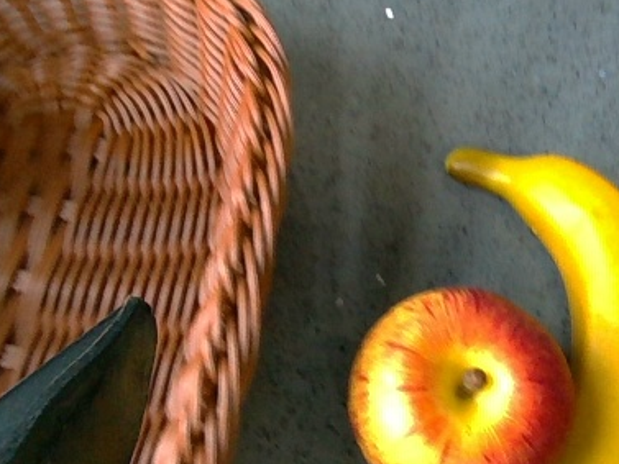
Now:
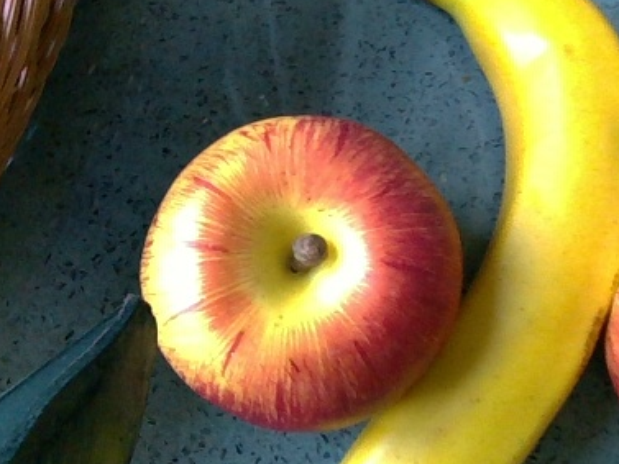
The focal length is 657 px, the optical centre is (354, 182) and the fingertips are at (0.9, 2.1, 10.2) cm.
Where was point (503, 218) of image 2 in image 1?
[579, 337]
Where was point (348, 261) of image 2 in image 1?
[502, 382]
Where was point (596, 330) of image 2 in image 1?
out of view
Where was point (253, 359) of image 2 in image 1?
[459, 459]
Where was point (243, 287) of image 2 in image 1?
[441, 412]
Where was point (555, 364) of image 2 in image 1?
out of view
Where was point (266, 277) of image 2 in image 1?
[451, 403]
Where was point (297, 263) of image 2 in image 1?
[466, 390]
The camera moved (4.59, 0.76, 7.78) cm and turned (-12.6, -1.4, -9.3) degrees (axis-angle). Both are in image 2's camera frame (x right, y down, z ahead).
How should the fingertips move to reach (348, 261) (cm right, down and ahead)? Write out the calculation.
Match in image 1: (502, 382)
Lens distortion: small
With the camera's turn undone = (502, 382) rotated by (12.6, 1.4, 9.3) degrees = (490, 254)
Disparity in x = 490 - 348 = 142 px
Pixels from centre = 490 - 354 = 136 px
Depth = (focal length · move right - pixels from centre · move ahead) / disparity = (657 · 4.59 - 136 · 7.78) / 142 = (3015.63 - 1058.08) / 142 = 1957.55 / 142 = 13.8 cm
Right of the camera = (x - centre x) · depth / focal length = (348 - 354) · 13.8 / 657 = -0.1 cm
Down from the camera = (y - centre y) · depth / focal length = (261 - 182) · 13.8 / 657 = 1.7 cm
Offset = (right, down, depth) - fingertips = (-0.1, 1.7, 13.8) - (0.9, 2.1, 10.2) = (-1.0, -0.4, 3.6) cm
Would closing now pinch that exact spot? no
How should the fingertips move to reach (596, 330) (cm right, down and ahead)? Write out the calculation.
Match in image 1: out of view, so can't triangulate
Estimated depth ≈ 16.0 cm
Right of the camera = (x - centre x) · depth / focal length = (596 - 354) · 16.0 / 657 = 5.9 cm
Down from the camera = (y - centre y) · depth / focal length = (330 - 182) · 16.0 / 657 = 3.6 cm
Offset = (right, down, depth) - fingertips = (5.9, 3.6, 16.0) - (0.9, 2.1, 10.2) = (5.0, 1.5, 5.8) cm
Would closing now pinch that exact spot? no
